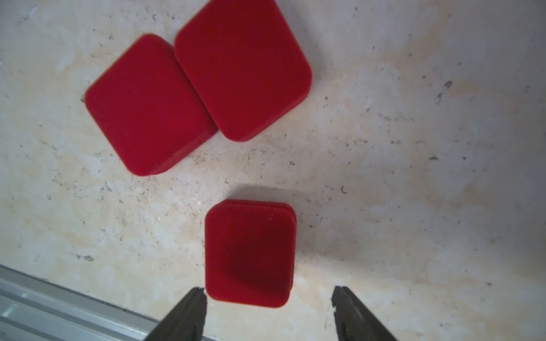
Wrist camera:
Depth reading at the marbled beige tabletop at (414, 177) in cm? -> Measured from the camera, the marbled beige tabletop at (414, 177) is 11.1 centimetres away.
How far back from the lens is the spot at pixel (86, 249) in cm? -> Judging by eye, the spot at pixel (86, 249) is 15.1 centimetres from the camera.
Give me the depth of the spot at pixel (138, 220). (Unit: cm) -> Judging by eye, the spot at pixel (138, 220) is 14.0 centimetres from the camera.
camera to the spot at pixel (321, 145) distance pls
(Unit: cm) -> Judging by eye, the spot at pixel (321, 145) is 11.3 centimetres from the camera.
How far from the camera would you say the spot at pixel (410, 200) is in cm? -> The camera is separated from the spot at pixel (410, 200) by 11.4 centimetres.
Is the distance from the camera to the spot at pixel (155, 107) smaller than the distance from the camera to the spot at pixel (131, 181)? Answer yes or no. -> Yes.
